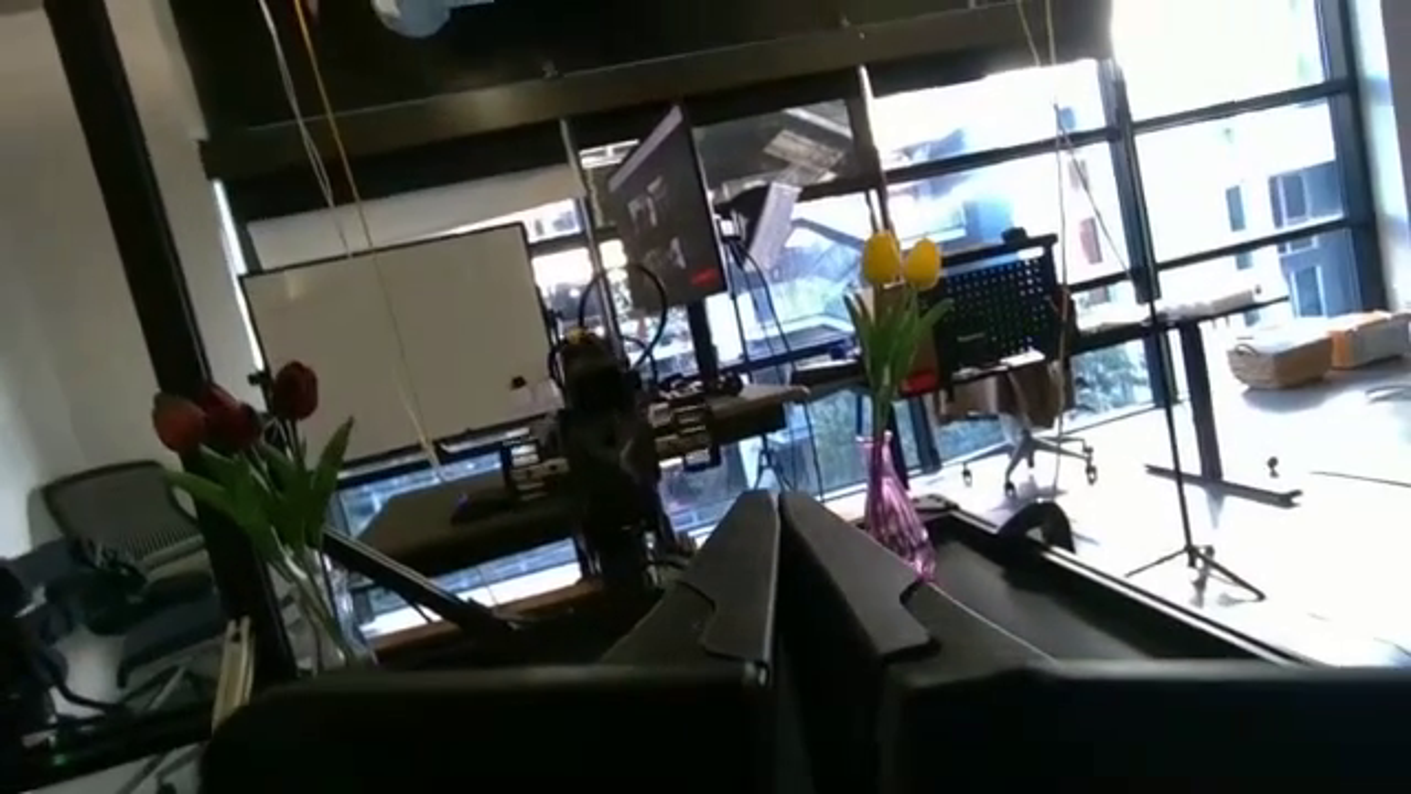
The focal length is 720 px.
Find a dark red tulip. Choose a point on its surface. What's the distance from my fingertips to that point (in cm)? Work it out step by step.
Where the fingertips would meet: at (790, 520), depth ≈ 10.9 cm
Dark red tulip: at (296, 382), depth ≈ 53.1 cm
Ahead = object depth - fingertip depth = 53.1 - 10.9 = 42.2 cm
Right of the fingertips ≈ -32.8 cm
Down from the fingertips ≈ -3.0 cm
Straight-line distance = √(ahead² + right² + down²) = √(42.2² + (-32.8)² + (-3.0)²) = 53.5 cm
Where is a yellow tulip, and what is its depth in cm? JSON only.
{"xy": [885, 250], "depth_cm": 65.7}
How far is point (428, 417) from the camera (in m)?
3.083
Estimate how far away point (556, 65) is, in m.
3.479
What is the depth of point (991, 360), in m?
2.410
